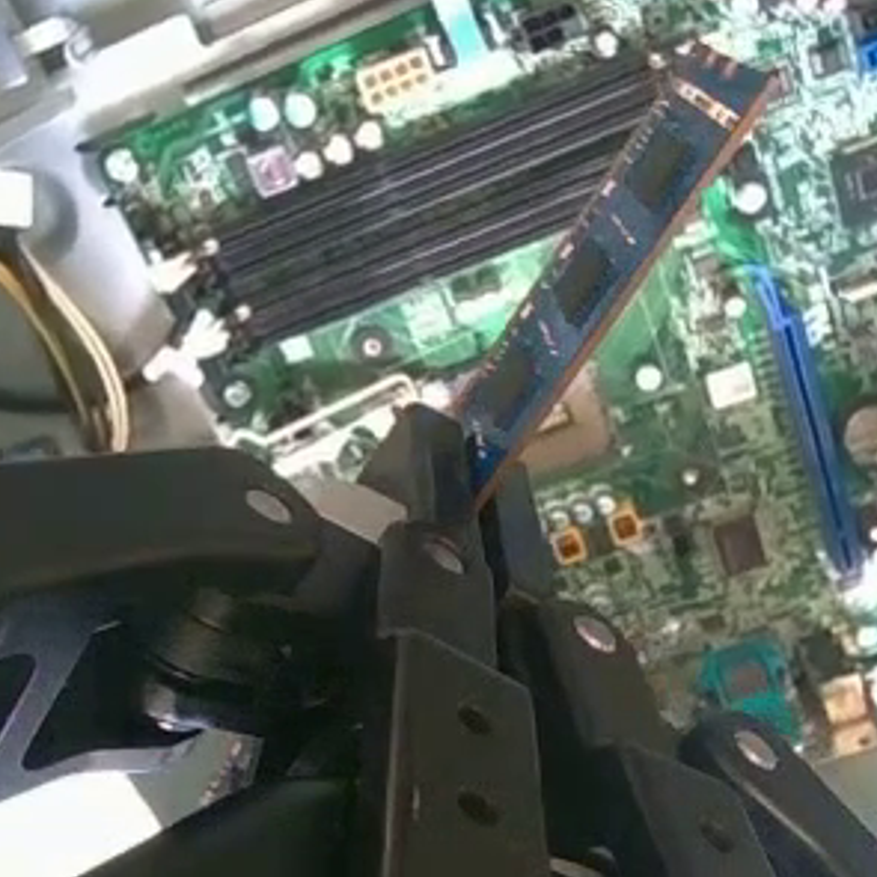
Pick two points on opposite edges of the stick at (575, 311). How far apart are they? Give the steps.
Actual size: about 5.6 cm
Edge pixels: (474, 474), (732, 60)
Size in the image = sqrt((732 - 474)^2 + (474 - 60)^2) = 488 px
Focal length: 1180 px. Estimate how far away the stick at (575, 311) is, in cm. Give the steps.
Distance from the camera = focal length * actual size / size in the image = 1180 * 5.6 / 488 = 13.5 cm
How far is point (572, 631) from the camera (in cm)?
12.1
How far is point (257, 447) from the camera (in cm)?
34.8
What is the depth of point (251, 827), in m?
0.081
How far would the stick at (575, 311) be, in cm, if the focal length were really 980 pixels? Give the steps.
Distance from the camera = focal length * actual size / size in the image = 980 * 5.6 / 488 = 11.2 cm
